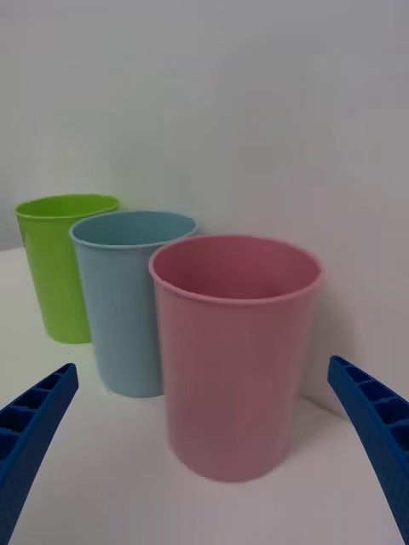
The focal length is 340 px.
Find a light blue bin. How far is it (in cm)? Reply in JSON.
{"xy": [112, 260], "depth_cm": 36.6}
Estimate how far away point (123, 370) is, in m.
0.440
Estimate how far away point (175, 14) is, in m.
0.405
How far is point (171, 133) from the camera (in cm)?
46.9
